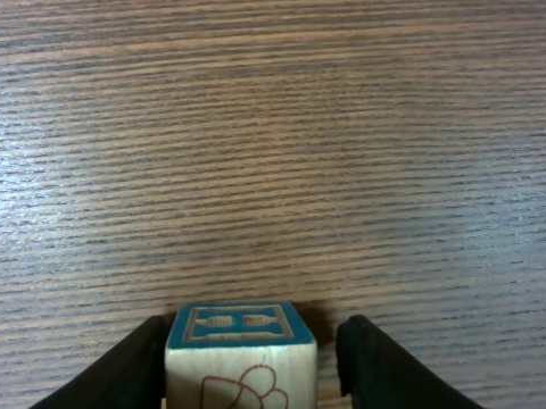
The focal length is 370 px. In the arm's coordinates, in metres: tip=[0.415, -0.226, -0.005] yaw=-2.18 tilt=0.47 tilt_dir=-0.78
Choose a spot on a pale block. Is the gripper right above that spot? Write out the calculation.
Pale block: pixel (240, 347)
Spot straight below the gripper: (257, 336)
Offset right in the picture ~ -0.005 m
Offset up in the picture ~ 0.007 m (measured in the arm's xy plane; from this camera angle, the point appears below the landing spot)
Picture right, in the arm's axes = (cos(yaw), sin(yaw)) = (cos(-2.18), sin(-2.18)) = (-0.572, -0.820)
Picture up, in the arm's axes = (-sin(yaw), cos(yaw)) = (0.820, -0.572)
Move = offset right * picture right + offset up * picture up = -0.005 * (-0.572, -0.820) + 0.007 * (0.820, -0.572) = (0.009, 0.000) m
New position = tip + move = (0.415, -0.226) + (0.009, 0.000) = (0.424, -0.226) m
Length of the move = sqrt(0.009**2 + 0.000**2) = 0.009 m
Lined up (within 0.02 m)? 0.009 < 0.02, so yes
